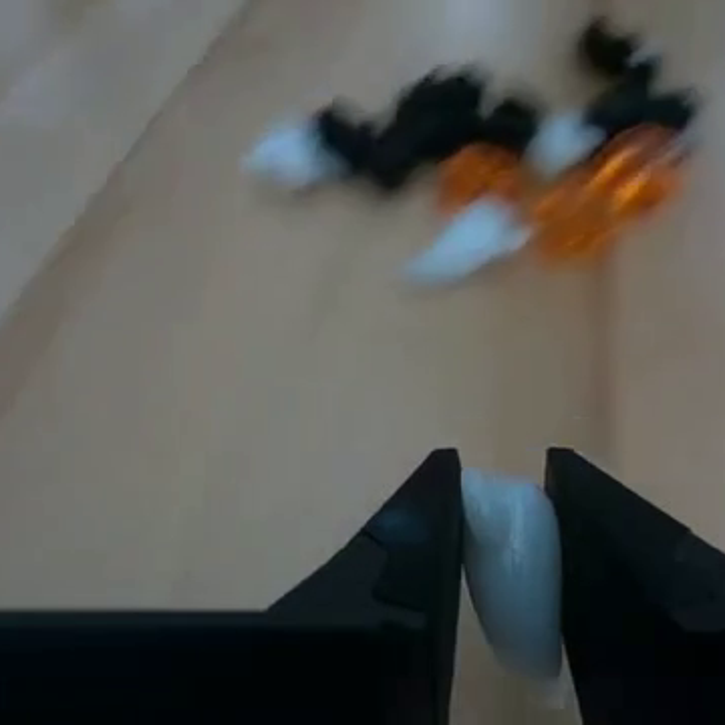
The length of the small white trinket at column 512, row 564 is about 2.6cm.
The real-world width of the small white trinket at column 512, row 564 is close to 1.3cm.
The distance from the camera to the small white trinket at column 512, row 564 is 8.6cm.
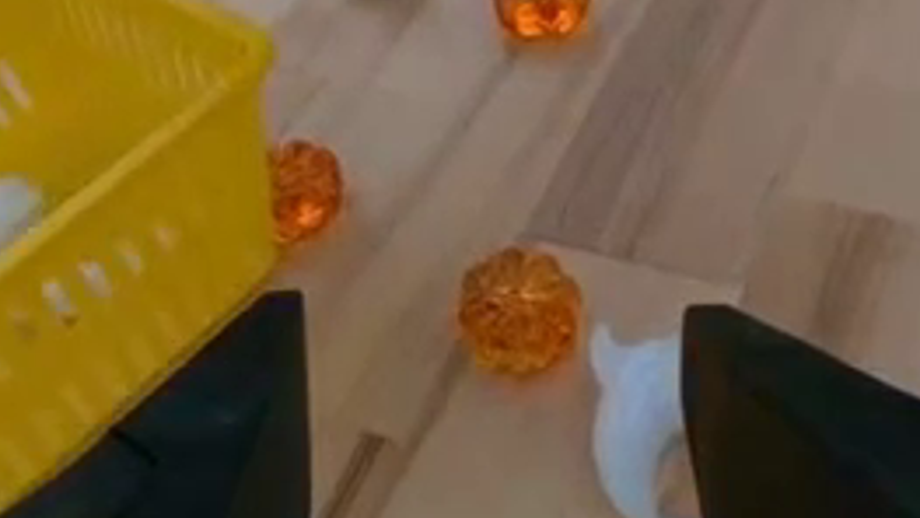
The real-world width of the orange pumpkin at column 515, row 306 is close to 2.3cm.
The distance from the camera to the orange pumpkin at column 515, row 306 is 20.5cm.
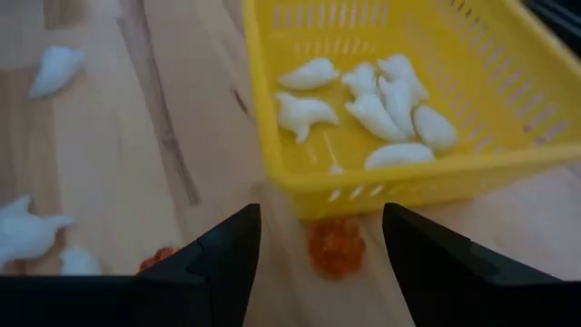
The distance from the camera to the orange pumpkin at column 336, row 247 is 11.7cm.
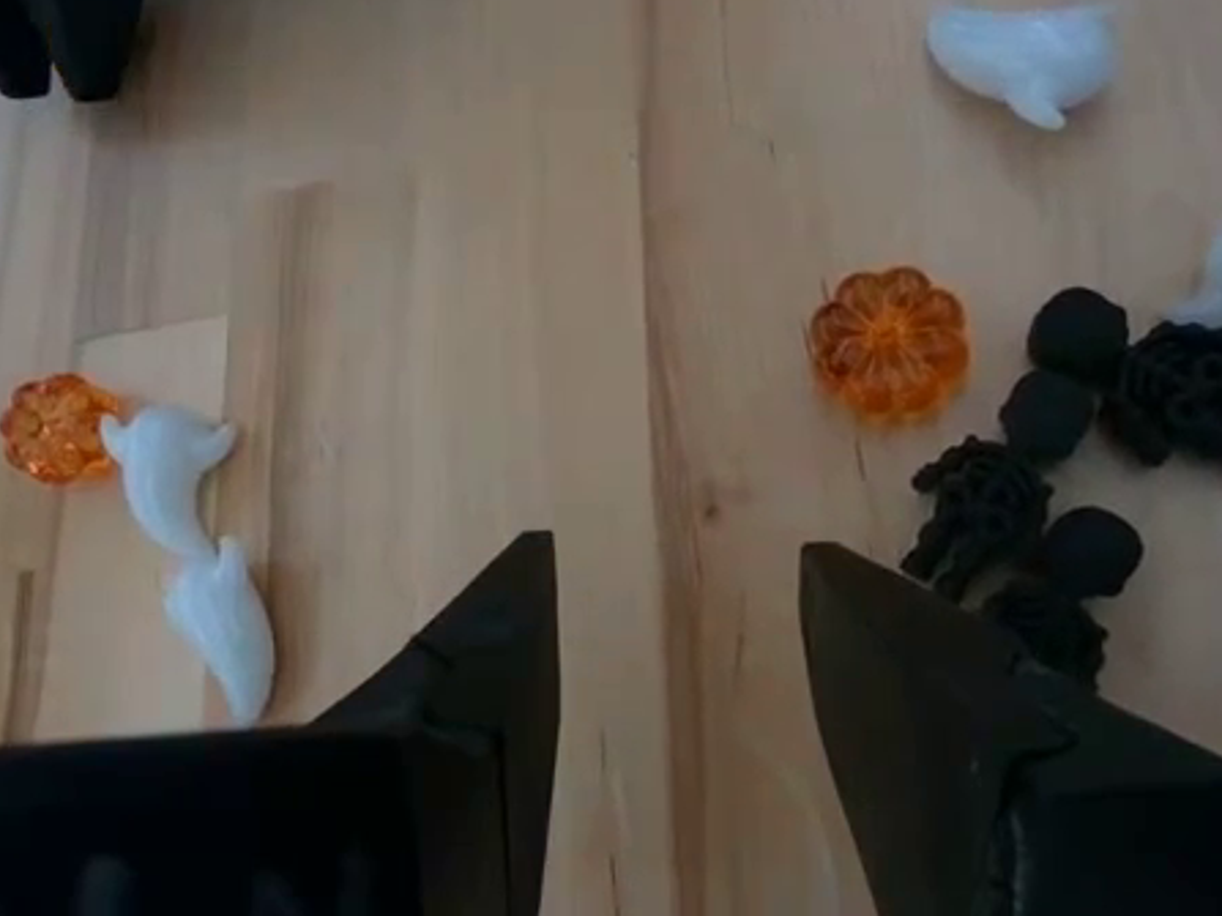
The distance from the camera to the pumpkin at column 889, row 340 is 13.0cm.
